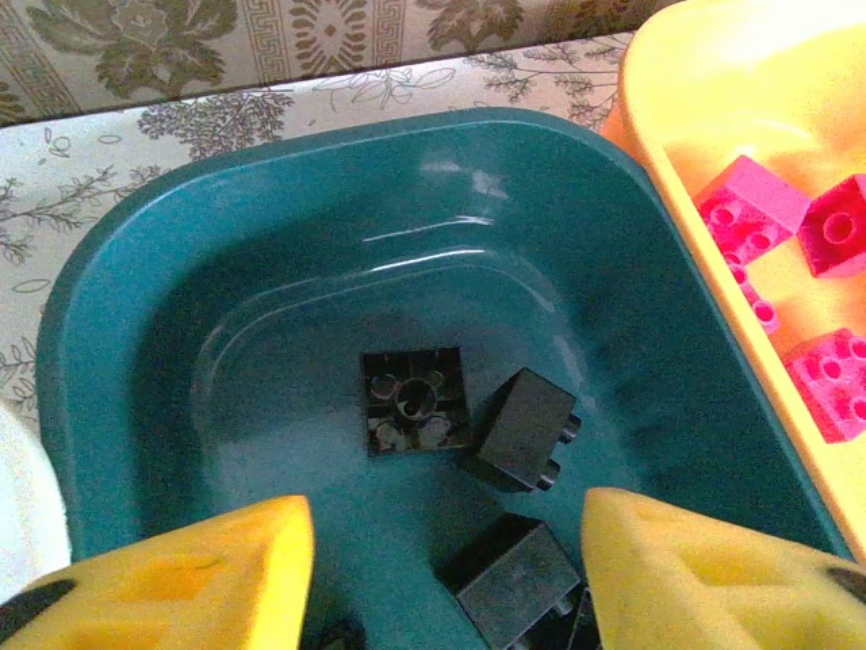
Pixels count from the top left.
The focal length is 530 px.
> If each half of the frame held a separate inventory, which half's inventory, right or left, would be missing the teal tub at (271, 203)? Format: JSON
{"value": "right"}
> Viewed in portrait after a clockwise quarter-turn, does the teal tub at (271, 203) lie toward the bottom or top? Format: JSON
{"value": "top"}
